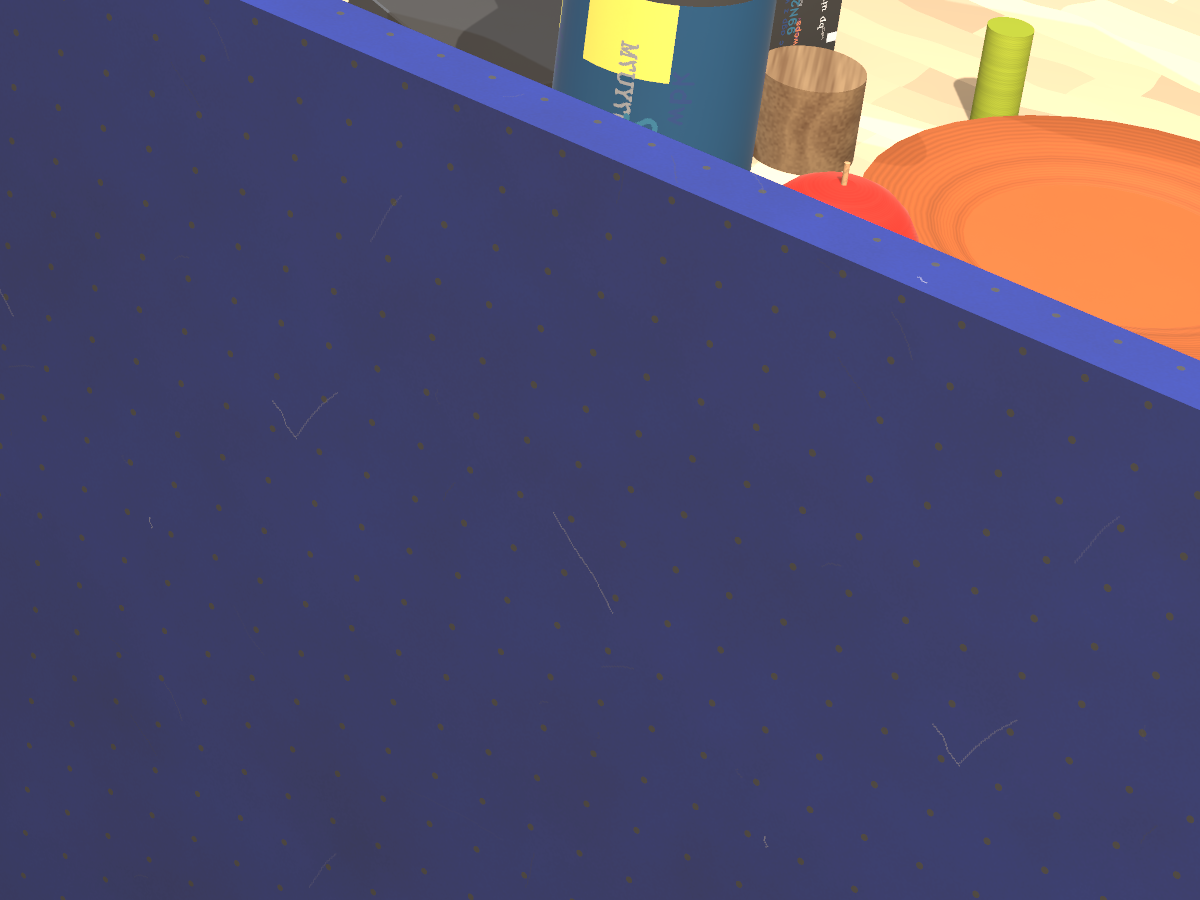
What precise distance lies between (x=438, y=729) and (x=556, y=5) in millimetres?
829

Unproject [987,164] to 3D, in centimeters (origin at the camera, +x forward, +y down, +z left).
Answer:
(172.9, -13.4, -18.1)

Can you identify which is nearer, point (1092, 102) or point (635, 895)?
point (635, 895)

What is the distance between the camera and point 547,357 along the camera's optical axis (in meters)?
0.901

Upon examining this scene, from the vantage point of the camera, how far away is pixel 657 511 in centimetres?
89.8

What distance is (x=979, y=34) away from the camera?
1882 mm

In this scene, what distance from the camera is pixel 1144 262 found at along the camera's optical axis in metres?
1.674

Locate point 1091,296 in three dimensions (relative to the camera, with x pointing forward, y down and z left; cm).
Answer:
(163.9, -6.8, -21.8)

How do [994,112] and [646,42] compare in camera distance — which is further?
[994,112]

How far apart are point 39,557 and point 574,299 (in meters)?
0.226

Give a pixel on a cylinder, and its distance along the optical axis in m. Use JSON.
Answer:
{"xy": [1002, 68], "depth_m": 1.764}

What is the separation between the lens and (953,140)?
68.43 inches

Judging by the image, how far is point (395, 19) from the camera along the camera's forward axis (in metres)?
1.717

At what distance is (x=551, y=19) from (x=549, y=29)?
0.012 metres

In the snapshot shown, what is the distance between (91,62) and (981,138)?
848mm

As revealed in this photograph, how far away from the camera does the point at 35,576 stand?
3.434 feet

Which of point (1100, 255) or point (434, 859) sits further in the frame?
point (1100, 255)

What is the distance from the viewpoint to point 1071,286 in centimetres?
164.5
